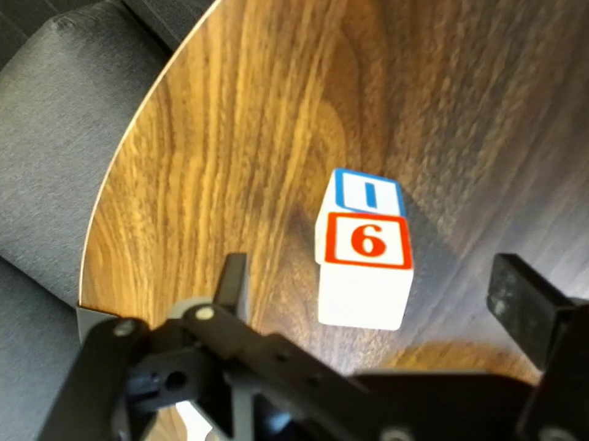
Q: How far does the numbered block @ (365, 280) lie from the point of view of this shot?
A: Depth: 15.1 centimeters.
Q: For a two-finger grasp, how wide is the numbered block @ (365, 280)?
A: Somewhere near 3.0 centimeters.
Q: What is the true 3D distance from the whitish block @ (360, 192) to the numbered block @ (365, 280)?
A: They're about 4.4 centimeters apart.
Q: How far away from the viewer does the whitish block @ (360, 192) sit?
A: About 18.1 centimeters from the camera.
